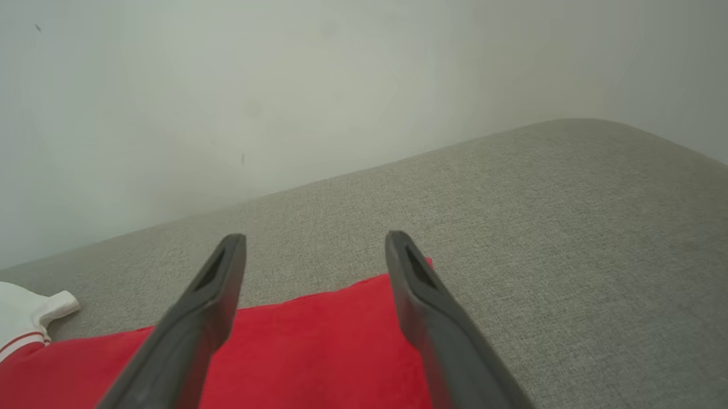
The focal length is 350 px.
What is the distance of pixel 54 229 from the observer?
50.8 centimetres

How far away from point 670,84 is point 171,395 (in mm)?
739

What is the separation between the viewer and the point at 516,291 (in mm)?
200

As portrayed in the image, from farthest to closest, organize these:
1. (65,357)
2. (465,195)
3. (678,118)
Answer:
(678,118)
(465,195)
(65,357)

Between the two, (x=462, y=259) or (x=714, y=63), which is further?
(x=714, y=63)

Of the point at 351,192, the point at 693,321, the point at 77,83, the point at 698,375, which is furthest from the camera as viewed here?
the point at 77,83

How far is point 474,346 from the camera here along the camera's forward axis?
68mm

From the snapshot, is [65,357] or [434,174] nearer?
[65,357]

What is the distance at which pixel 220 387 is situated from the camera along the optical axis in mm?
167

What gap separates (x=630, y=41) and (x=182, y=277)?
2.124 ft

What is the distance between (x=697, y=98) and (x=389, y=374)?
0.702 m

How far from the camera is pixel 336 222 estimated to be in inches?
11.49

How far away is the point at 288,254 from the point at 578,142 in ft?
0.949

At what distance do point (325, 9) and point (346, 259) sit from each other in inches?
13.96

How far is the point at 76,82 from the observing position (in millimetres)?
432

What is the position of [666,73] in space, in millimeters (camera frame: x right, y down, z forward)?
(446, -194, 556)

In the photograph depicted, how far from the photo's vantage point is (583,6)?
0.500m

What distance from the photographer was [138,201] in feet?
1.687

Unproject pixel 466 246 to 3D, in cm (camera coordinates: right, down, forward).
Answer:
(6.8, 2.8, 24.0)

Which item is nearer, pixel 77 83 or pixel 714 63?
pixel 77 83

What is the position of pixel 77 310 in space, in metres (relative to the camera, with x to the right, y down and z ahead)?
(-0.220, 0.081, 0.238)

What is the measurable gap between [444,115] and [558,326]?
1.337 ft

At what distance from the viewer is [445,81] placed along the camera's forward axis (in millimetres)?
517
